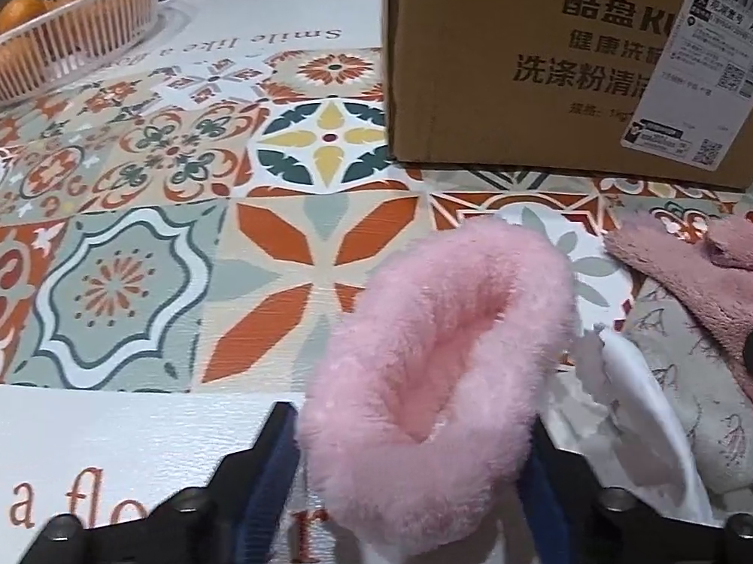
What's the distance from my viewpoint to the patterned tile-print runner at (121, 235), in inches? It's about 7.2 inches away.
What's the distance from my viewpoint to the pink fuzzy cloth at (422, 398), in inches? It's about 3.9 inches away.
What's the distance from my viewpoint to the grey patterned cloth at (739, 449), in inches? It's about 4.1 inches away.
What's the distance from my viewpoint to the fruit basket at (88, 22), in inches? It's about 11.3 inches away.
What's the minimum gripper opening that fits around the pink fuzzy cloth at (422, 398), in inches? Just about 1.9 inches.
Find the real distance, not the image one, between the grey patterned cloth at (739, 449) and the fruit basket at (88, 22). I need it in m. roughly 0.511 meters
